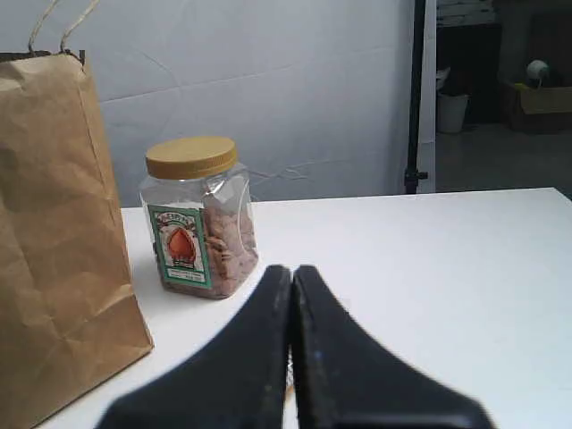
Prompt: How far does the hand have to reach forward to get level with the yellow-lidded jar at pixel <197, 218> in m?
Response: 0.329 m.

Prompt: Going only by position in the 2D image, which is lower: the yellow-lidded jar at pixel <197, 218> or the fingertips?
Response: The fingertips.

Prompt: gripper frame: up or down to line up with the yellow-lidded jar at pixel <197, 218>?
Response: Down.

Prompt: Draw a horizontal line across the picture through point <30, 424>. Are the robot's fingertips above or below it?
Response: Above.

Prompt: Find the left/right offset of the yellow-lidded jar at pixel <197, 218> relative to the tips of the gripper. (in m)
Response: 0.090 m to the left.

